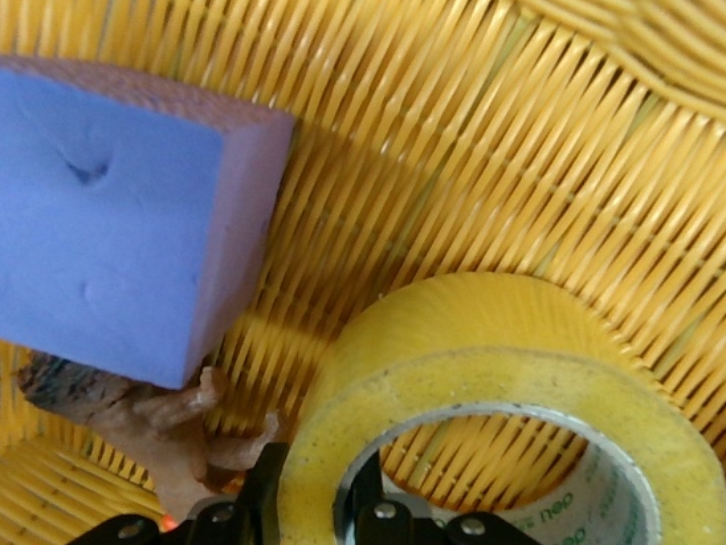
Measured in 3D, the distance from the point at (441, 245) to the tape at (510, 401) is 2.3in.
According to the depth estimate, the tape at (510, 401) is 4.3in from the camera.
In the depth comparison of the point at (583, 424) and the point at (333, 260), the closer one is the point at (583, 424).
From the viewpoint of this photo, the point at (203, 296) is 4.4in away.
